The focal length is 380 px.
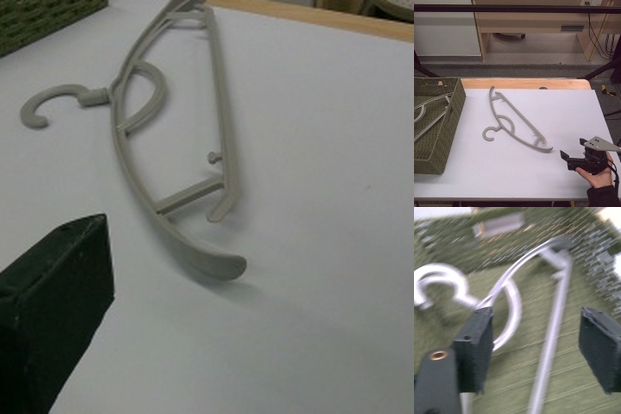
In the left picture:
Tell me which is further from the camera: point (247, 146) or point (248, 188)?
point (247, 146)

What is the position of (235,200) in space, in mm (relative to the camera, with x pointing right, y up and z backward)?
(18, 4, -229)

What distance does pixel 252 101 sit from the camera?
327 millimetres

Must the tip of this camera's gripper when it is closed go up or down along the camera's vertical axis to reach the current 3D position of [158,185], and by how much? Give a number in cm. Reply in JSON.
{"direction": "up", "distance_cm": 2.2}

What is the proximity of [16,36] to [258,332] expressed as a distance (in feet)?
1.43

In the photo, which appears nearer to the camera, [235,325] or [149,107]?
[235,325]

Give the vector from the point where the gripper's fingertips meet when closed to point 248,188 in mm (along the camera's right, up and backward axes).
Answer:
(11, 19, -146)

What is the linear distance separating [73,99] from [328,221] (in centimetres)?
26.6

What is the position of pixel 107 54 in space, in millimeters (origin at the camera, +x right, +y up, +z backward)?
(-107, 167, -419)

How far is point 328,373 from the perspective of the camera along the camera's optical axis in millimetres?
170

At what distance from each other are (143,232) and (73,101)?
18.5cm

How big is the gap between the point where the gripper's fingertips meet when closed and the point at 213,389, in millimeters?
101

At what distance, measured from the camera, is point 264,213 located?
0.792 feet

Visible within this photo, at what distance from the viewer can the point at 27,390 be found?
0.213 feet

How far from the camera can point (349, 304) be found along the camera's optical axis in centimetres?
19.2

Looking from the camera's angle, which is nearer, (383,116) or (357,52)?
(383,116)

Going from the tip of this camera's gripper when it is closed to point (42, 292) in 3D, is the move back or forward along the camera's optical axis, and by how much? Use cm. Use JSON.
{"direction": "back", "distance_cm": 4.3}

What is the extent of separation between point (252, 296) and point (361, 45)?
0.30m

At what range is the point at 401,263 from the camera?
0.20 metres

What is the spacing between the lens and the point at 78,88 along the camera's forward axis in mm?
369

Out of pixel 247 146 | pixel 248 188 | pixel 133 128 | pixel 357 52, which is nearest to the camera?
pixel 248 188

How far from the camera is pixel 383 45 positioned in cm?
36.6

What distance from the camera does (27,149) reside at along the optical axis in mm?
319

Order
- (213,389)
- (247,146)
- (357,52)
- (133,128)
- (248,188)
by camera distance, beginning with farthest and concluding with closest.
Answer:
(357,52), (133,128), (247,146), (248,188), (213,389)

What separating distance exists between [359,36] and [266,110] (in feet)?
0.54

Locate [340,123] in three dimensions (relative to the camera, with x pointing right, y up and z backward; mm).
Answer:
(107, 67, -292)

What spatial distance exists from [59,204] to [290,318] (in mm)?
176
